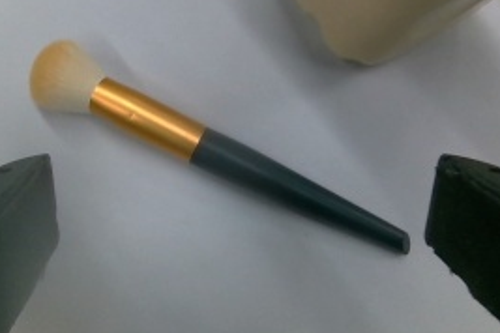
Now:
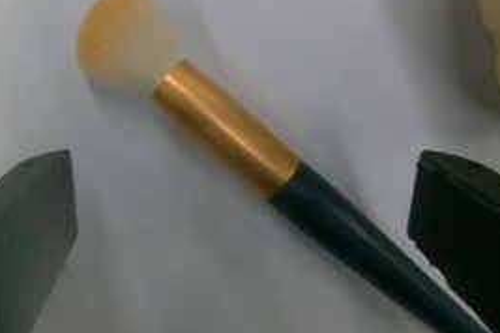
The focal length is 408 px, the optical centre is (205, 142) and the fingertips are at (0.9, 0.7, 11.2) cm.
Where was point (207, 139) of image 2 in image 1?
[133, 126]
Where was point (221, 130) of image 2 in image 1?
[142, 115]
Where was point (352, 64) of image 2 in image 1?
[230, 59]
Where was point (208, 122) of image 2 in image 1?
[132, 113]
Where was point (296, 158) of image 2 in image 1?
[202, 125]
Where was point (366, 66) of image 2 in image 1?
[240, 58]
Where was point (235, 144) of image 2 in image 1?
[154, 124]
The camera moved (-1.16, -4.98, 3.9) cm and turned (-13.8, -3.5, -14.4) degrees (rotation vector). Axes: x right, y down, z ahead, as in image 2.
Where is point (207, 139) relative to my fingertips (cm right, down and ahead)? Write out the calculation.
In image 1: (133, 126)
Lens distortion: small
Corrected for the turn = (133, 126) rotated by (13.8, 3.5, 14.4) degrees = (175, 11)
Parallax in y = 11 - 139 = -128 px
Pixels from centre = 11 - 142 = -131 px
Depth = (focal length × move down - pixels from centre × move ahead) / parallax = (408 × (-4.98) - (-131) × 3.9) / (-128) = (-2031.84 - (-510.9)) / (-128) = -1520.94 / (-128) = 11.9 cm
Right of the camera = (x - centre x) × depth / focal length = (207 - 205) × 11.9 / 408 = 0.1 cm
Down from the camera = (y - centre y) × depth / focal length = (139 - 142) × 11.9 / 408 = -0.1 cm
From the fingertips = (right, down, depth) - fingertips = (0.1, -0.1, 11.9) - (0.9, 0.7, 11.2) = (-0.8, -0.8, 0.7) cm
Between the fingers? maybe
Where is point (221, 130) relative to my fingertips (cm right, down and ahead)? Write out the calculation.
In image 1: (142, 115)
Lens distortion: small
Corrected for the turn = (142, 115) rotated by (13.8, 3.5, 14.4) degrees = (186, 2)
Parallax in y = 2 - 130 = -128 px
Pixels from centre = 2 - 142 = -140 px
Depth = (focal length × move down - pixels from centre × move ahead) / parallax = (408 × (-4.98) - (-140) × 3.9) / (-128) = (-2031.84 - (-546)) / (-128) = -1485.84 / (-128) = 11.6 cm
Right of the camera = (x - centre x) × depth / focal length = (221 - 205) × 11.6 / 408 = 0.5 cm
Down from the camera = (y - centre y) × depth / focal length = (130 - 142) × 11.6 / 408 = -0.3 cm
From the fingertips = (right, down, depth) - fingertips = (0.5, -0.3, 11.6) - (0.9, 0.7, 11.2) = (-0.4, -1.0, 0.4) cm
Between the fingers? maybe
